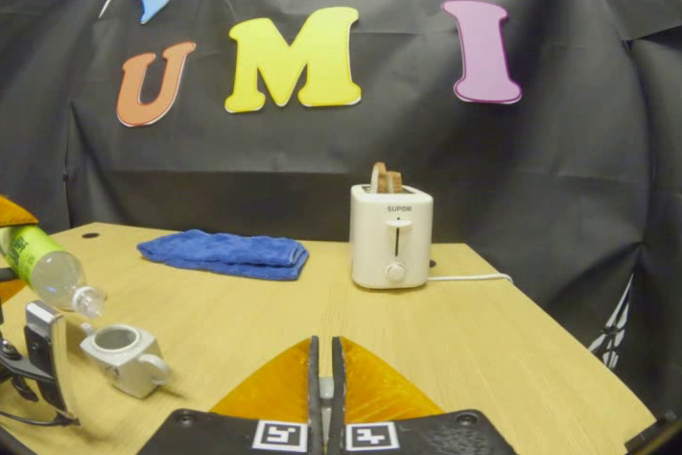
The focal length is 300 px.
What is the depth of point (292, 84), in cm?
67.0
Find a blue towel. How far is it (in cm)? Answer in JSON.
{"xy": [244, 256], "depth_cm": 53.9}
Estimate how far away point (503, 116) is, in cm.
55.4
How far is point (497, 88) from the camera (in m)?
0.530
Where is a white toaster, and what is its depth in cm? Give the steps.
Location: (392, 215)
Opposite edges: (350, 236), (431, 238)
Apparent size = √((431 - 350)² + (238 - 236)²) = 81 px
Actual size ≈ 12.4 cm
Depth = focal length × actual size / apparent size = 300 × 12.4 / 81 = 45.9 cm
